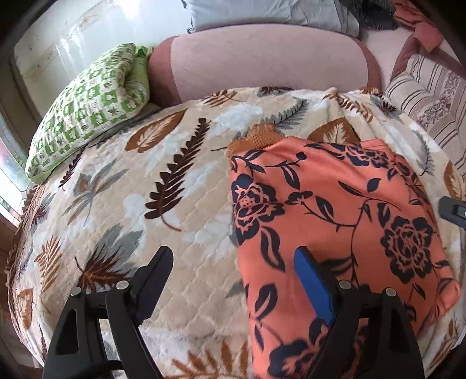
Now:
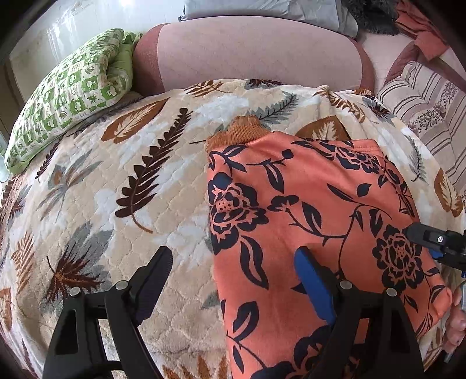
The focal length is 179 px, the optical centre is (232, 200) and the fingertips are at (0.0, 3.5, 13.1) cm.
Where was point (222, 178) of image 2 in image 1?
[244, 179]
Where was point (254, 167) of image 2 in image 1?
[272, 169]
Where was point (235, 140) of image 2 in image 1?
[254, 145]
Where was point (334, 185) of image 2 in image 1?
[344, 182]
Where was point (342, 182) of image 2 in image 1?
[352, 178]
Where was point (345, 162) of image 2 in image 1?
[355, 160]
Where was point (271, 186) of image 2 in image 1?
[287, 184]
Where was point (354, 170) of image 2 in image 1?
[364, 166]
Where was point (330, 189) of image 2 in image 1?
[341, 186]
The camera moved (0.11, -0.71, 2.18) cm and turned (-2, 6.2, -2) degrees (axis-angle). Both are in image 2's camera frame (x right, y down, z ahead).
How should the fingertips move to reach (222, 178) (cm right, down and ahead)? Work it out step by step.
Match in image 1: (244, 179)
Lens distortion: small
Corrected for the turn = (244, 179) rotated by (2, -6.2, 2) degrees = (225, 173)
Shift in y = 173 − 178 = -5 px, too small to triangulate
Estimated depth ≈ 15.3 cm
Right of the camera = (x − centre x) × depth / focal length = (222 − 232) × 15.3 / 179 = -0.9 cm
Down from the camera = (y − centre y) × depth / focal length = (178 − 200) × 15.3 / 179 = -1.9 cm
From the fingertips = (right, down, depth) − fingertips = (-0.9, -1.9, 15.3) − (0.0, 3.5, 13.1) = (-0.9, -5.4, 2.2) cm
Between the fingers? no
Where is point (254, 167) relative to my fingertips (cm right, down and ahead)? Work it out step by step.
Match in image 1: (272, 169)
Lens distortion: small
Corrected for the turn = (272, 169) rotated by (2, -6.2, 2) degrees = (253, 164)
Shift in y = 164 − 167 = -3 px, too small to triangulate
Estimated depth ≈ 15.7 cm
Right of the camera = (x − centre x) × depth / focal length = (254 − 232) × 15.7 / 179 = 1.9 cm
Down from the camera = (y − centre y) × depth / focal length = (167 − 200) × 15.7 / 179 = -2.9 cm
From the fingertips = (right, down, depth) − fingertips = (1.9, -2.9, 15.7) − (0.0, 3.5, 13.1) = (1.9, -6.4, 2.6) cm
Between the fingers? no
